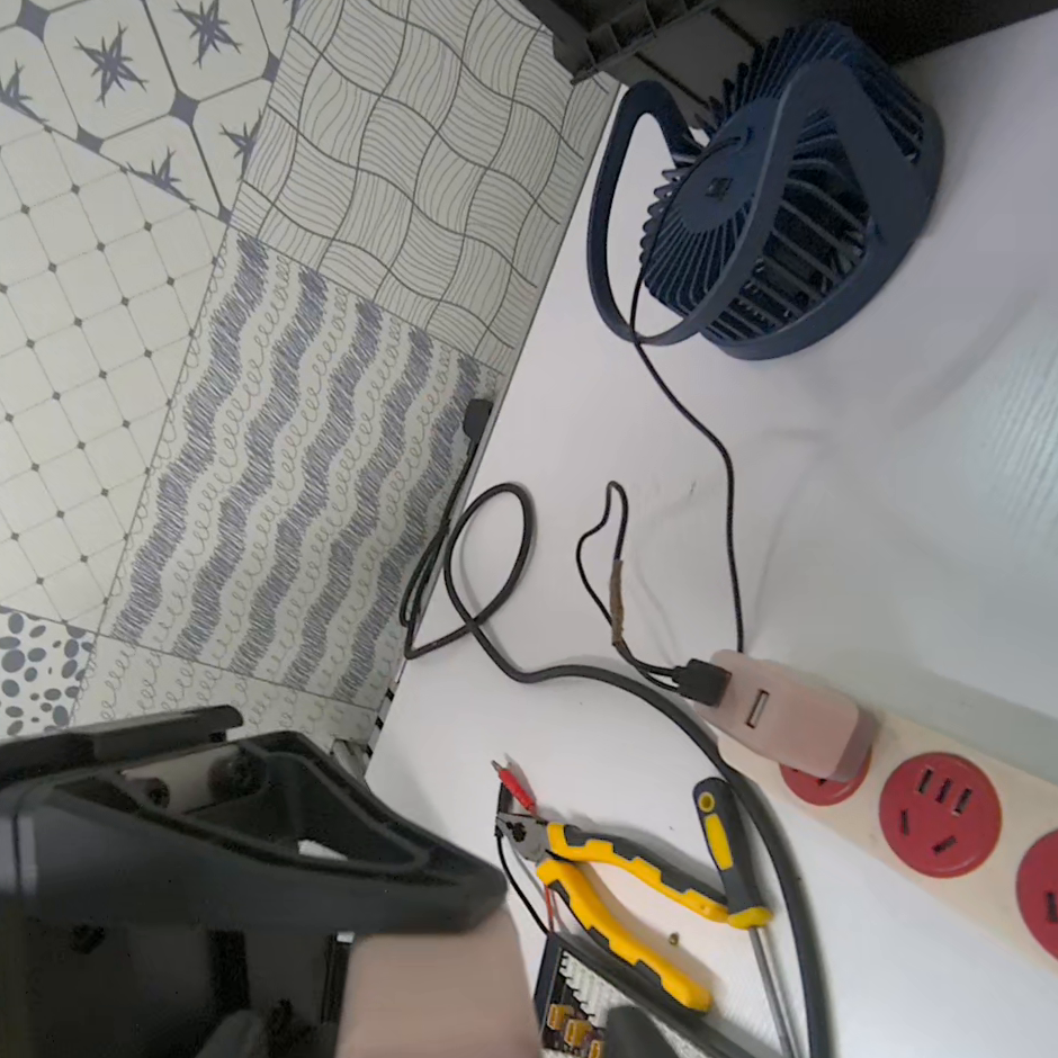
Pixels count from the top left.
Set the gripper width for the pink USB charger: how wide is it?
0.027m

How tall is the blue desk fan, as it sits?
0.102m

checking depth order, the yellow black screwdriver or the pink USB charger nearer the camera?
the pink USB charger

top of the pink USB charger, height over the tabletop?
0.079m

